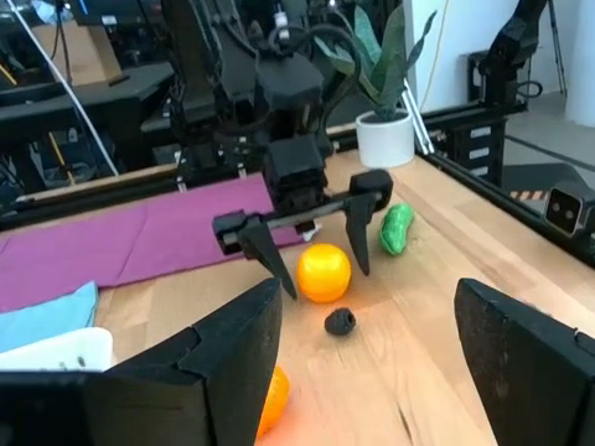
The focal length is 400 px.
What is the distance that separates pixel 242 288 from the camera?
0.440 metres

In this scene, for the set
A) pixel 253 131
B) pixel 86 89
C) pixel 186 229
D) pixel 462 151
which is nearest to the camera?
pixel 253 131

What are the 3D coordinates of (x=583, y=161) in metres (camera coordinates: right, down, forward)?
(1.793, -0.386, 2.341)

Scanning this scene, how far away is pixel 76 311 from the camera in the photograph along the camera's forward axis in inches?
17.83

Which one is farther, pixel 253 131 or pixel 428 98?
pixel 428 98

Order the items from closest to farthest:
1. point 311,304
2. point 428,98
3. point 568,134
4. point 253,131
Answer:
point 311,304 → point 253,131 → point 568,134 → point 428,98

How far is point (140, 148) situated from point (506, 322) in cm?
107.2

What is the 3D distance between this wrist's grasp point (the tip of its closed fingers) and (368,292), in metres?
0.290

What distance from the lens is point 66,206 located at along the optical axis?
0.732 metres

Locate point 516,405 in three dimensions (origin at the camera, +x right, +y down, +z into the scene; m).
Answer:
(0.042, 0.035, 0.073)

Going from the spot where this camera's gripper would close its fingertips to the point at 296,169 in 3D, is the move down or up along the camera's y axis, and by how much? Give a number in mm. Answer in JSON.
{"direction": "up", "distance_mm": 68}

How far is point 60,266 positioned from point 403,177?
498 mm

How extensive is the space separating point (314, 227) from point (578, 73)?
11.023ft

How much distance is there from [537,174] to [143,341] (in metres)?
2.501

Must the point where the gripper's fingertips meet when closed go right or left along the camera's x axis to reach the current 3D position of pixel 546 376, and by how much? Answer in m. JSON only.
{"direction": "right", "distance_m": 0.021}

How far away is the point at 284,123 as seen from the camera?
0.398 metres

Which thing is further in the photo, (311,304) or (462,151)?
(462,151)

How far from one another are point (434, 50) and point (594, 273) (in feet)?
10.865

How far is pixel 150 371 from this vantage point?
0.061 metres

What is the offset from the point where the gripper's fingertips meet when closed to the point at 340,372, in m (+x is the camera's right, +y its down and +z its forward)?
(0.013, 0.097, 0.203)

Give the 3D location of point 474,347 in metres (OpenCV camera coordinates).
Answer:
(0.041, 0.029, 0.089)

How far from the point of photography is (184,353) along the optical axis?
0.218 ft

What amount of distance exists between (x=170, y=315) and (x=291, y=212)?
16.3 cm

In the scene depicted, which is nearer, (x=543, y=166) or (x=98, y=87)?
(x=98, y=87)

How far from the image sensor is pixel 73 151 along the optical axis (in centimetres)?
243.8

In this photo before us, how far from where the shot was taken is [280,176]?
14.24 inches

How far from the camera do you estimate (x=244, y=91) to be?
435 millimetres
